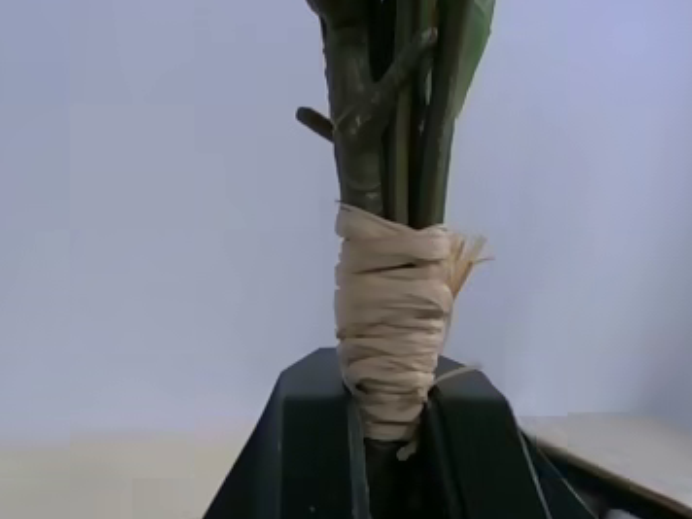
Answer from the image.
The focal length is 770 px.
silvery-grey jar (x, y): Not found.
camera-to-tan raffia binding distance (centimeters): 7.6
